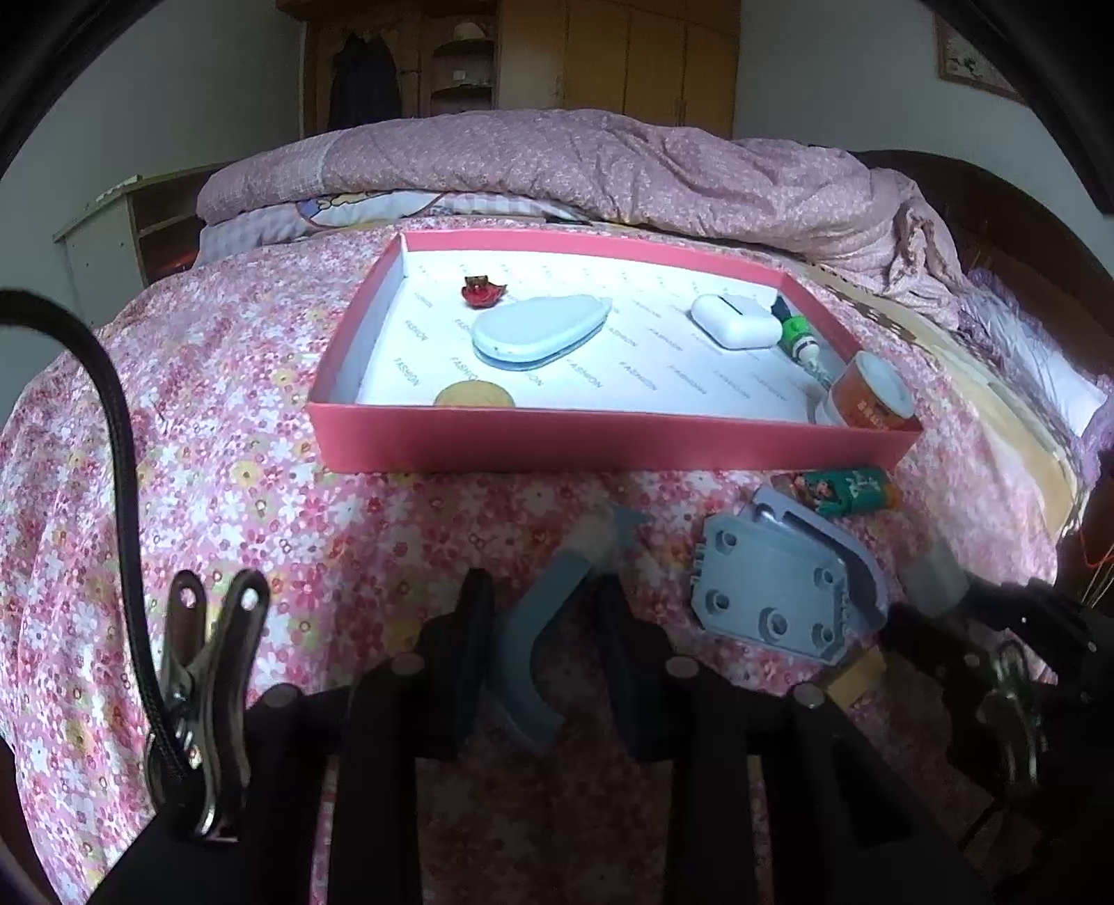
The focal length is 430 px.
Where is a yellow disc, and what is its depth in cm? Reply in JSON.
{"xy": [473, 394], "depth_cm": 15.7}
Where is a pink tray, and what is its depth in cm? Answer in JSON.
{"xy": [361, 438], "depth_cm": 13.1}
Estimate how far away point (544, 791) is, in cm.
8.8
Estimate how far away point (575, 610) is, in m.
0.121
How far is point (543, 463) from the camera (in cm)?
14.8
